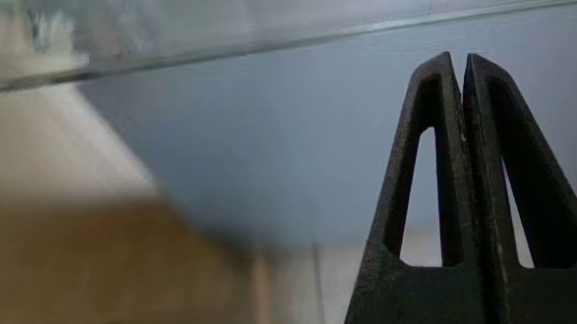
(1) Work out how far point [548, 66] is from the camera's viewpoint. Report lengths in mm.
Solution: 617mm.
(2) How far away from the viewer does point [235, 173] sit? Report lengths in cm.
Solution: 78.2cm.
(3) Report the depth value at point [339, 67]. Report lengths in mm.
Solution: 591mm.
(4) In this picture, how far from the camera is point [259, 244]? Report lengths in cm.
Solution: 104.2cm.
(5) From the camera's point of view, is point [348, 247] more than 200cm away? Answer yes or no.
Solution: No.
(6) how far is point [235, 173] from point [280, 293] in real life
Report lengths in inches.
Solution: 13.4in.
